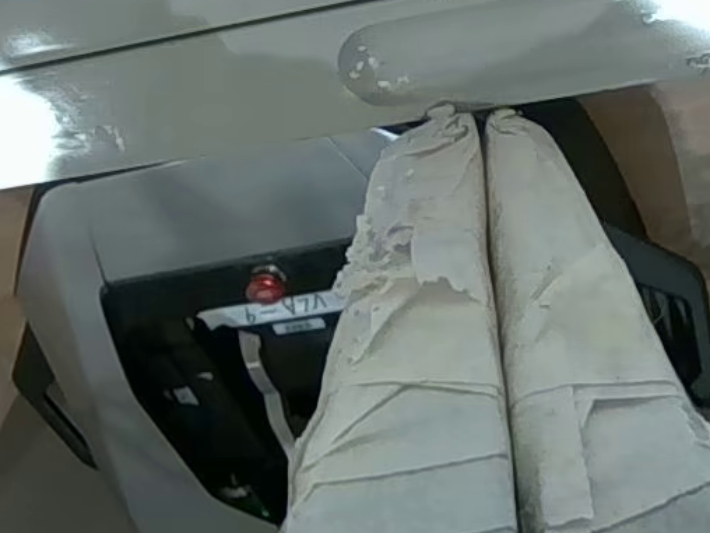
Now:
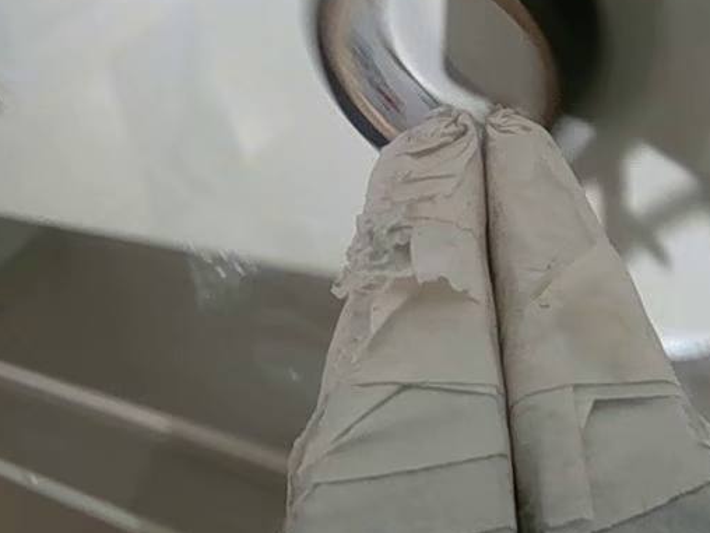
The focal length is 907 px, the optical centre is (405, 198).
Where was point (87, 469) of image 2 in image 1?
out of view
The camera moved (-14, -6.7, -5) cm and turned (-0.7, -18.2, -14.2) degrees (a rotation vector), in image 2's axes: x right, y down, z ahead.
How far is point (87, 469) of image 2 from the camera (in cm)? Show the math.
In image 1: out of view, so can't triangulate
Estimated depth ≈ 55.1 cm
